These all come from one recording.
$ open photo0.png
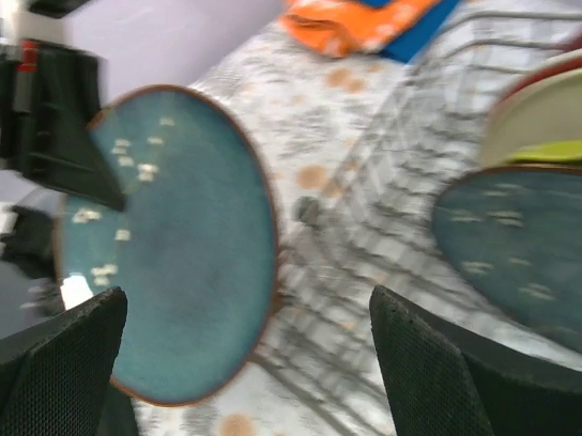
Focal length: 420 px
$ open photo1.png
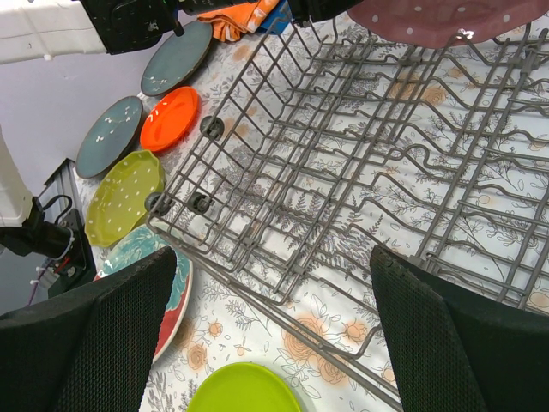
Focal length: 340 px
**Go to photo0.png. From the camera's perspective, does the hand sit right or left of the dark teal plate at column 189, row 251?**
Right

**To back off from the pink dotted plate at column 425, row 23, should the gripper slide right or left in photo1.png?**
Left

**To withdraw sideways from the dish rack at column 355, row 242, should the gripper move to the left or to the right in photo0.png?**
Left

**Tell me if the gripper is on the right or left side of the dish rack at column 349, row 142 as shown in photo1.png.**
Left

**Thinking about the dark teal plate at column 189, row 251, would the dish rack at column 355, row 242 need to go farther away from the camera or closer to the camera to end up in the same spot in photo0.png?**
Closer

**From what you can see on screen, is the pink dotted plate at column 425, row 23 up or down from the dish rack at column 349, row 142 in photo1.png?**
Up

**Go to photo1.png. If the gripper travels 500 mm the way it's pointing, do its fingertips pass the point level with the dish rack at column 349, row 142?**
Yes

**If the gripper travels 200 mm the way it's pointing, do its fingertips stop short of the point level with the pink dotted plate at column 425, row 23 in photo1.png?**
Yes

